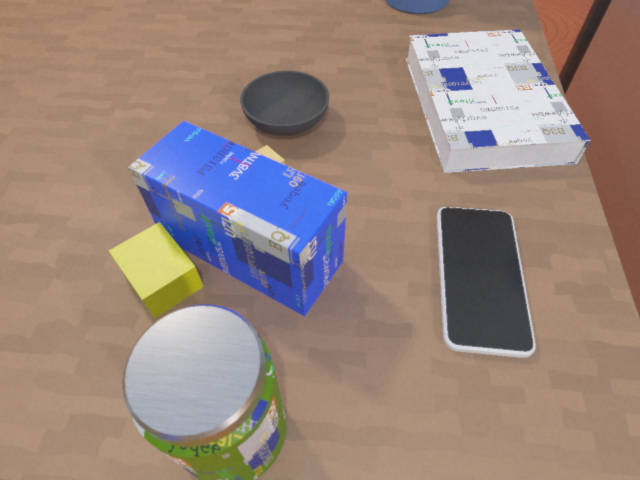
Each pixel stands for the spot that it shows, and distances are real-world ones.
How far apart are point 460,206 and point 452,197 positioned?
0.042 feet

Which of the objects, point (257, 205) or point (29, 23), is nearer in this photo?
point (257, 205)

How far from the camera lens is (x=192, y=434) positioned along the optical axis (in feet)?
0.665

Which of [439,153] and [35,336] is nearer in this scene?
[35,336]

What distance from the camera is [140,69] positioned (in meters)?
0.577

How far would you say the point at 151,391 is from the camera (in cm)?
21.4

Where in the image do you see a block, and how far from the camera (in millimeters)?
(157, 269), 361 millimeters

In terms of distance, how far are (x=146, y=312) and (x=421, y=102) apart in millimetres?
374

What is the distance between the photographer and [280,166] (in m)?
0.344

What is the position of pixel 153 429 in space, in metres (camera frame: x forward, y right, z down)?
(0.204, -0.074, 0.085)

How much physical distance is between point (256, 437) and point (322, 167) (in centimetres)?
29.5

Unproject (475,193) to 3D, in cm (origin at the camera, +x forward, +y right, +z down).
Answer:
(44.7, 15.2, -4.6)

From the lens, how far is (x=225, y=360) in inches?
8.77

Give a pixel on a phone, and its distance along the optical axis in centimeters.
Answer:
(482, 284), 37.7 centimeters

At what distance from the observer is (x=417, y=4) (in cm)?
63.4

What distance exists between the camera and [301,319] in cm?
36.9

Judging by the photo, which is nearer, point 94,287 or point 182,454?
point 182,454

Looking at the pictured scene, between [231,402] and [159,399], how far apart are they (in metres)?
0.034

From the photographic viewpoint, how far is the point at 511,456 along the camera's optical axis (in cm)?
30.8
